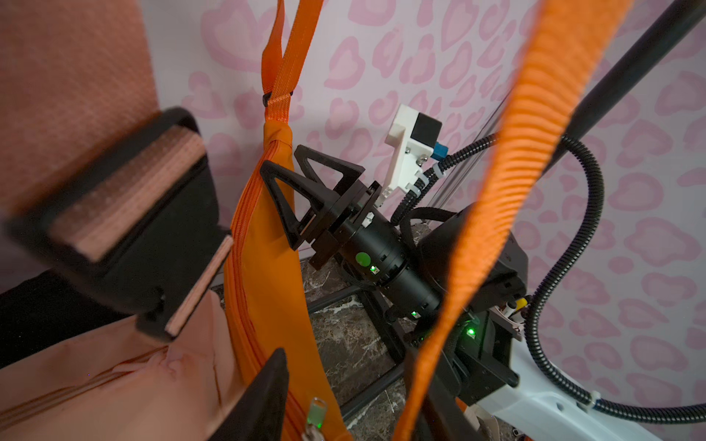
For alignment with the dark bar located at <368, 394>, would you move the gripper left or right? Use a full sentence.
To reach the dark bar located at <368, 394>, the hand has to go right.
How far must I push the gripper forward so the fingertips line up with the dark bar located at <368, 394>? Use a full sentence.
The fingertips would draw level with the dark bar located at <368, 394> after a forward move of 6.5 inches.
